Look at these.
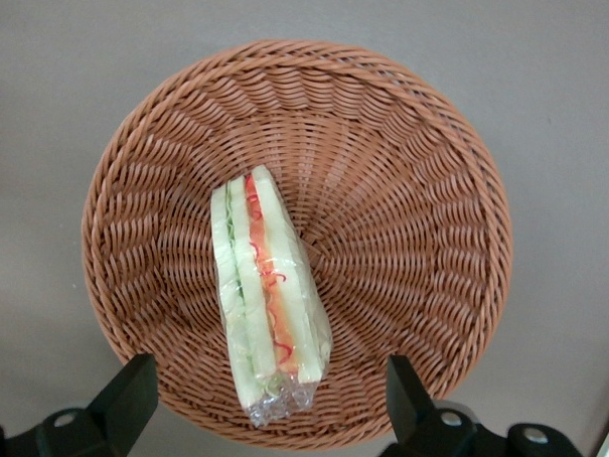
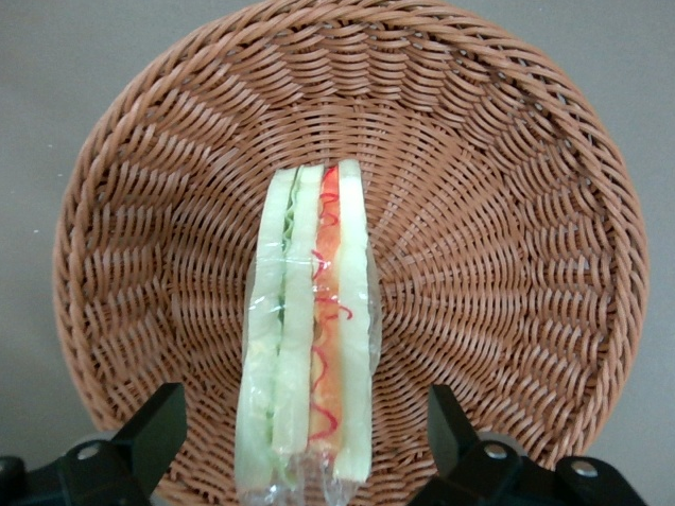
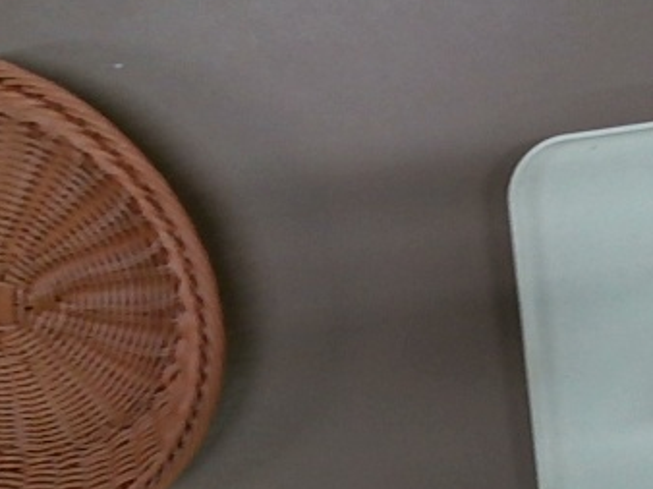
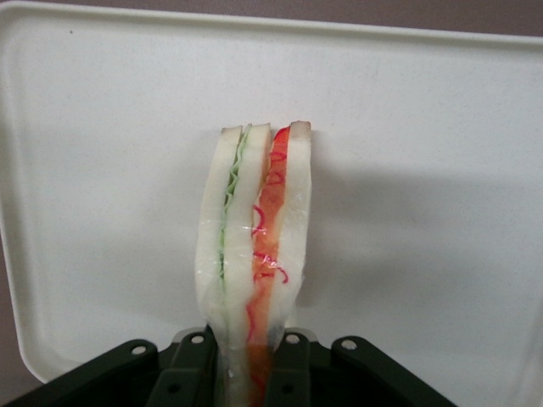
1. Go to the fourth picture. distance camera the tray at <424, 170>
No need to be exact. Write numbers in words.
twenty centimetres
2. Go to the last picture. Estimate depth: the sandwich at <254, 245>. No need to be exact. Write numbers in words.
fourteen centimetres
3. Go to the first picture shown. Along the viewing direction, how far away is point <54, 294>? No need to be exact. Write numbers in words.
thirty-three centimetres
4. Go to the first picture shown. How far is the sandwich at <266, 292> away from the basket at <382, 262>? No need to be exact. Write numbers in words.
eleven centimetres
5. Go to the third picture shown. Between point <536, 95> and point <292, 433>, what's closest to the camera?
point <536, 95>
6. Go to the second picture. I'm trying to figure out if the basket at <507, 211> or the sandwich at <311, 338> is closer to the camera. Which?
the sandwich
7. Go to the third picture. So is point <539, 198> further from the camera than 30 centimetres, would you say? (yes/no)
yes
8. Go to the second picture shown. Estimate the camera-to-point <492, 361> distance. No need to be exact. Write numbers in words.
twenty-five centimetres
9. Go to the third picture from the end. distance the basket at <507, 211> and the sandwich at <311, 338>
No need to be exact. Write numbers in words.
fourteen centimetres
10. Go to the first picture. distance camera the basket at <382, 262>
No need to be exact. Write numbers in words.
thirty centimetres
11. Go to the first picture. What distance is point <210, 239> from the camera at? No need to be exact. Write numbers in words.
thirty centimetres
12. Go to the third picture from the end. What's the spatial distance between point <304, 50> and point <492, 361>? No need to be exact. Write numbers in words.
twenty centimetres
